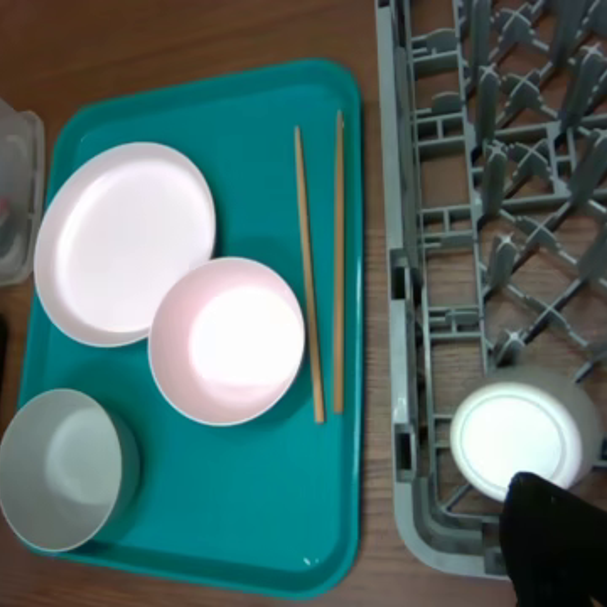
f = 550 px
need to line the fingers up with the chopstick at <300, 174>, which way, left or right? Right
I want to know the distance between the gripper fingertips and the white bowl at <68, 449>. About 16.1 inches
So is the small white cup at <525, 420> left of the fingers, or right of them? Right
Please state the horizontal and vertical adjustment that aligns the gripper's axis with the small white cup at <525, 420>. Right: 5.2 inches, then down: 3.2 inches
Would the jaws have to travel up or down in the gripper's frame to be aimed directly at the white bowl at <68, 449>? Down
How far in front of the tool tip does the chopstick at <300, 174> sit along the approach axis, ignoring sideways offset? About 14.6 inches
